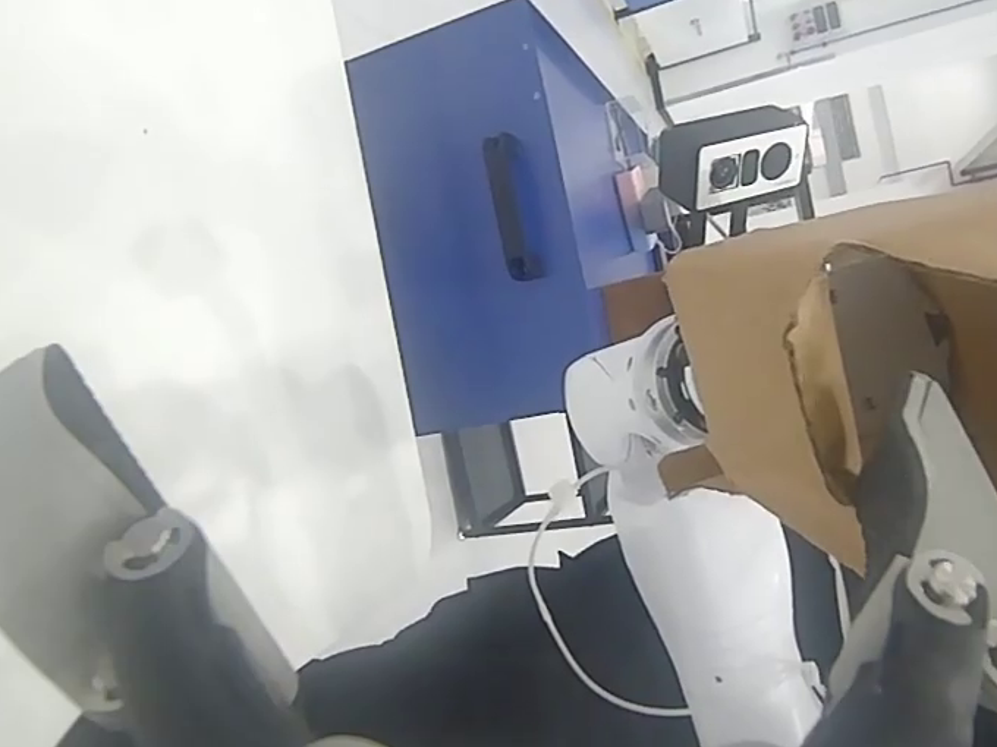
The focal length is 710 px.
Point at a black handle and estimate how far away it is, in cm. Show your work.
Pixel: (500, 150)
Edge pixels: (499, 133), (527, 280)
Size in the image = √((527 - 499)² + (280 - 133)²) = 150 px
Physical size ≈ 14.1 cm
Depth = focal length · physical size / size in the image = 710 · 14.1 / 150 = 66.7 cm
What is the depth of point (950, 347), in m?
0.223
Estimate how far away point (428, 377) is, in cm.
67.9
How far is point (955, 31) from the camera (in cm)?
538.3
